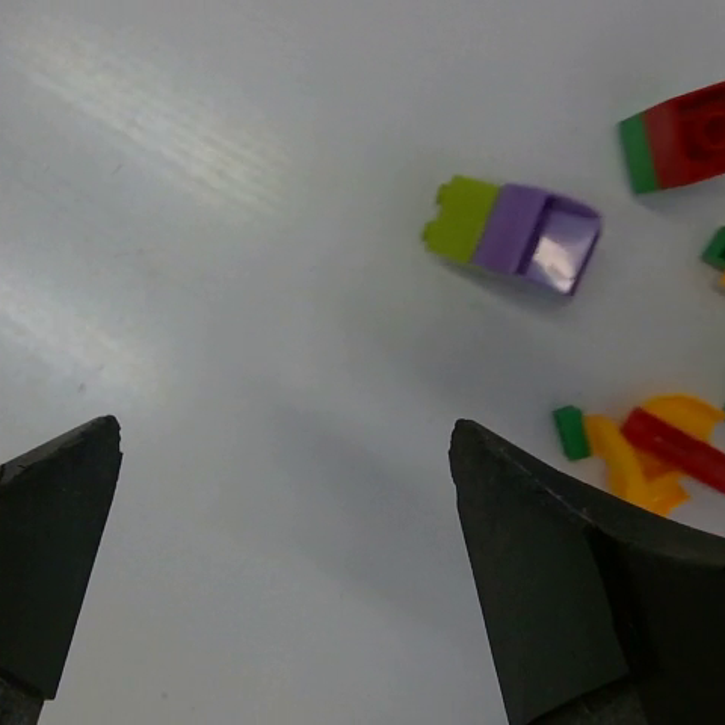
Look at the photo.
If someone at the camera is told to take the leftmost of the two, which do they pick, the red-and-green brick @ (695, 132) or the lime-and-purple brick @ (514, 233)?
Answer:
The lime-and-purple brick.
To slide the red-and-green brick @ (695, 132) toward the lime-and-purple brick @ (514, 233), which way do I push it, right or left, from the camera's view?
Answer:
Left.
